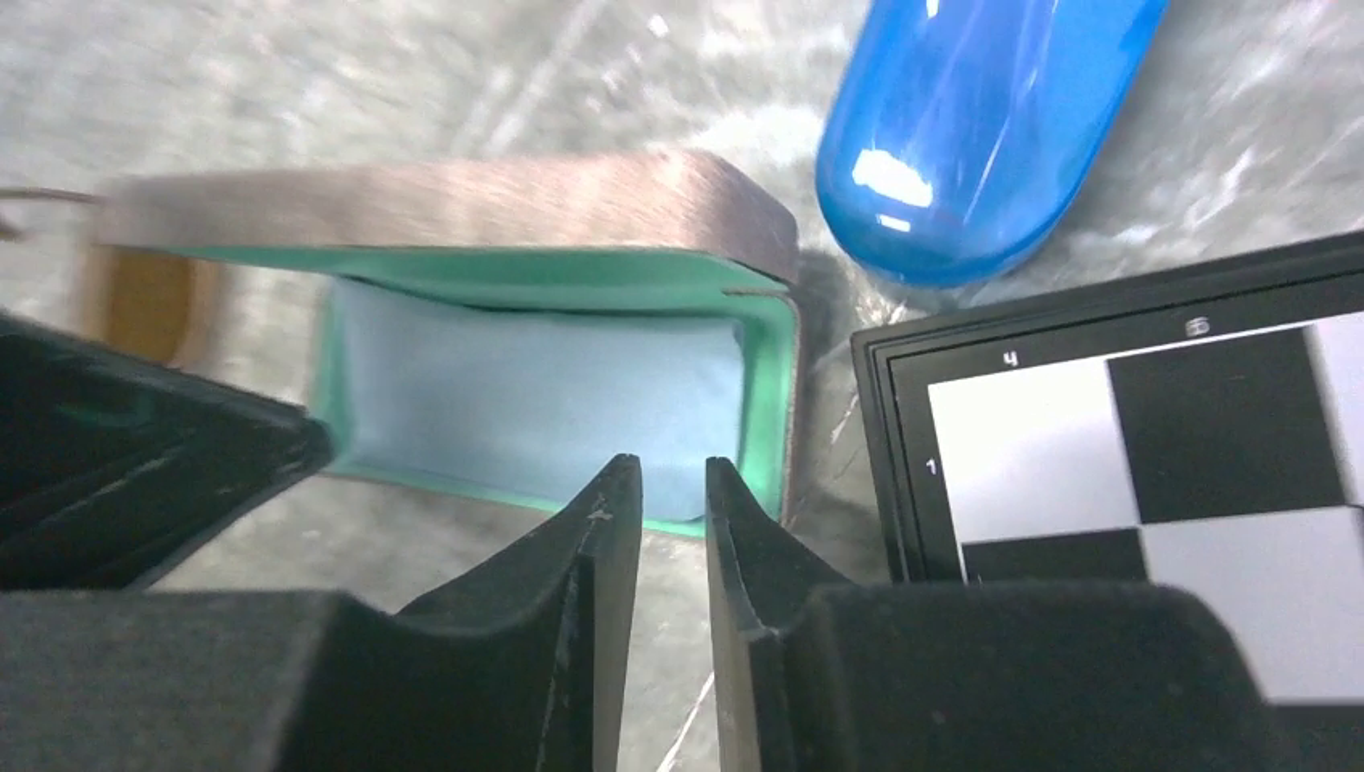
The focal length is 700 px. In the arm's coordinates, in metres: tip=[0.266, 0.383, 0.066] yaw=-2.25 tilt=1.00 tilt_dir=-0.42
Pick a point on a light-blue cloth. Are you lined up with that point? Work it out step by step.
Light-blue cloth: at (504, 398)
Going straight down, the gripper lands at: (741, 463)
Error right in the image: about -0.073 m
Error up in the image: about 0.019 m
Image right, in the arm's axes = (cos(yaw), sin(yaw)) = (cos(-2.25), sin(-2.25)) = (-0.628, -0.778)
Image up, in the arm's axes = (-sin(yaw), cos(yaw)) = (0.778, -0.628)
Move = error right * image right + error up * image up = -0.073 * (-0.628, -0.778) + 0.019 * (0.778, -0.628) = (0.061, 0.045) m
New position = tip + move = (0.266, 0.383) + (0.061, 0.045) = (0.327, 0.428) m
Length of the move = sqrt(0.061^2 + 0.045^2) = 0.076 m
Lined up (within 0.02 m)? 0.076 >= 0.02, so no
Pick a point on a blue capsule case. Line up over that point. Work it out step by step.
Blue capsule case: at (986, 81)
Going straight down, the gripper lands at: (741, 463)
Error right in the image: about 0.066 m
Error up in the image: about 0.078 m
Image right, in the arm's axes = (cos(yaw), sin(yaw)) = (cos(-2.25), sin(-2.25)) = (-0.628, -0.778)
Image up, in the arm's axes = (-sin(yaw), cos(yaw)) = (0.778, -0.628)
Move = error right * image right + error up * image up = 0.066 * (-0.628, -0.778) + 0.078 * (0.778, -0.628) = (0.019, -0.100) m
New position = tip + move = (0.266, 0.383) + (0.019, -0.100) = (0.285, 0.283) m
Length of the move = sqrt(0.019^2 + (-0.100)^2) = 0.102 m
Lined up before the move (within 0.02 m)? 0.102 >= 0.02, so no
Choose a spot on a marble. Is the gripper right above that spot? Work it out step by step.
Marble: at (153, 87)
Going straight down, the gripper lands at: (741, 463)
Error right in the image: about -0.250 m
Error up in the image: about 0.153 m
Image right, in the arm's axes = (cos(yaw), sin(yaw)) = (cos(-2.25), sin(-2.25)) = (-0.628, -0.778)
Image up, in the arm's axes = (-sin(yaw), cos(yaw)) = (0.778, -0.628)
Move = error right * image right + error up * image up = -0.250 * (-0.628, -0.778) + 0.153 * (0.778, -0.628) = (0.276, 0.098) m
New position = tip + move = (0.266, 0.383) + (0.276, 0.098) = (0.542, 0.481) m
Length of the move = sqrt(0.276^2 + 0.098^2) = 0.293 m
Lined up (within 0.02 m)? 0.293 >= 0.02, so no
